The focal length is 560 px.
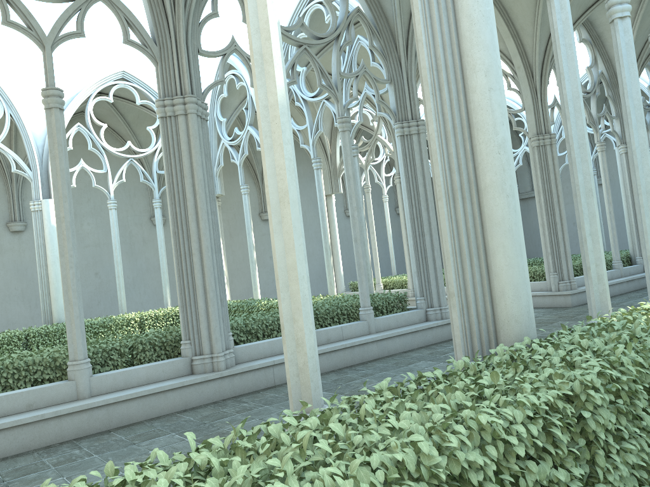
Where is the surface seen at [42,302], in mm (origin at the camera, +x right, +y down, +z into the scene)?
(-7098, 1490, 14130)

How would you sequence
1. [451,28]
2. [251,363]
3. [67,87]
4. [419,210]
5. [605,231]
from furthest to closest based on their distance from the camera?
[605,231]
[67,87]
[419,210]
[251,363]
[451,28]

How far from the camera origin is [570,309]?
40.6 feet

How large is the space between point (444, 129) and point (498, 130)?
362mm

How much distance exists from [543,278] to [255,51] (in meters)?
12.6

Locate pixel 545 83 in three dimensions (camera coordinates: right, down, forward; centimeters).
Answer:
(523, -380, 1335)

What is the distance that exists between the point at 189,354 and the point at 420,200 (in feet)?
16.9

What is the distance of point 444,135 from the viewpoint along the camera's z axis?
3.92 metres

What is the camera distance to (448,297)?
14.1 ft

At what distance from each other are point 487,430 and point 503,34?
1286 cm

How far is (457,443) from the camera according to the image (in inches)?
83.9

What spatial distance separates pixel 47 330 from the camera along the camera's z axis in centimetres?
1321

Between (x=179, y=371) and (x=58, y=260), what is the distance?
27.9ft

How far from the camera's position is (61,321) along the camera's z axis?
14.1 meters

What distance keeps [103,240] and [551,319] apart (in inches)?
577

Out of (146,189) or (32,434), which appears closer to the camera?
(32,434)

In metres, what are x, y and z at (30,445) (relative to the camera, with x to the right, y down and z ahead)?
(-3.10, 2.13, 5.92)

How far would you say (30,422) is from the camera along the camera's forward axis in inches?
234

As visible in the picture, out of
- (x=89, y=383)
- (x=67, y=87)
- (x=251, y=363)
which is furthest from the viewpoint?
(x=67, y=87)

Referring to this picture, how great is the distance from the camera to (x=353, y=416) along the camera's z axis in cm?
236

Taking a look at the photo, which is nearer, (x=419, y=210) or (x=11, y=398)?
(x=11, y=398)

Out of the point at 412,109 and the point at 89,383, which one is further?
the point at 412,109

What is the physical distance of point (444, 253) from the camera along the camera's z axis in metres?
3.92
